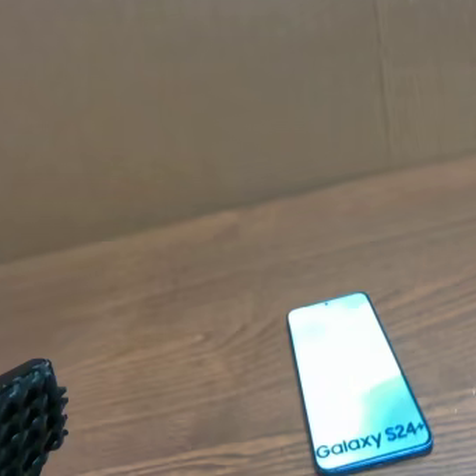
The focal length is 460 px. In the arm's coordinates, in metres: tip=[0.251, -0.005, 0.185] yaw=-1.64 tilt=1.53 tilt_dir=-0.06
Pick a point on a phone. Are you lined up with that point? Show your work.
Phone: pixel (369, 427)
Spot straight below the gripper: below the picture
Error right in the picture ≈ 0.019 m
Error up in the picture ≈ 0.130 m
Picture right, in the arm's axes = (cos(yaw), sin(yaw)) = (cos(-1.64), sin(-1.64)) = (-0.069, -0.998)
Picture up, in the arm's axes = (-sin(yaw), cos(yaw)) = (0.998, -0.069)
Move = error right * picture right + error up * picture up = 0.019 * (-0.069, -0.998) + 0.130 * (0.998, -0.069) = (0.128, -0.028) m
Target = tip + move = (0.251, -0.005) + (0.128, -0.028) = (0.379, -0.033) m
Length of the move = sqrt(0.128^2 + (-0.028)^2) = 0.131 m
Lined up (within 0.02 m)? 0.131 >= 0.02, so no
